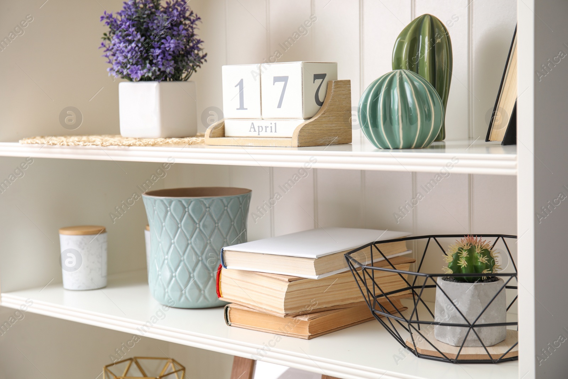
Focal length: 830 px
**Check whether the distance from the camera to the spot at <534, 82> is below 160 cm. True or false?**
true

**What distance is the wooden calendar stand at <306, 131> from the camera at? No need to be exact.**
87 cm

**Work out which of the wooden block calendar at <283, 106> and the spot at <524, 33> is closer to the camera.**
the spot at <524, 33>

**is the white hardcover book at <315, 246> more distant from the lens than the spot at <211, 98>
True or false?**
false

